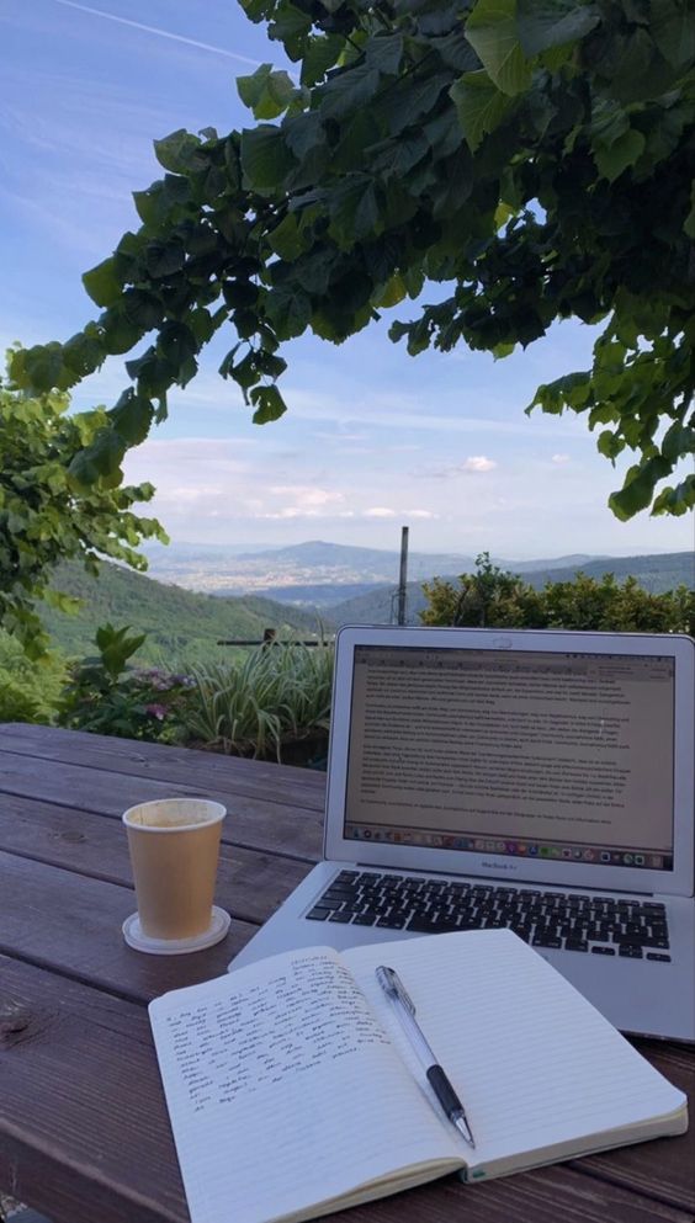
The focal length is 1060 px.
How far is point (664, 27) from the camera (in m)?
0.826
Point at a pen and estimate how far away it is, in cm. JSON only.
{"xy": [424, 1052], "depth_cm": 60.3}
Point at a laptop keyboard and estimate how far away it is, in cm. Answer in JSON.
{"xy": [498, 910], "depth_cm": 79.2}
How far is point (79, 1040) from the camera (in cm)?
65.3
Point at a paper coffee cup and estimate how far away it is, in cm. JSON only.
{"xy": [174, 865], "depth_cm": 75.3}
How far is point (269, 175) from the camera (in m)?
1.130
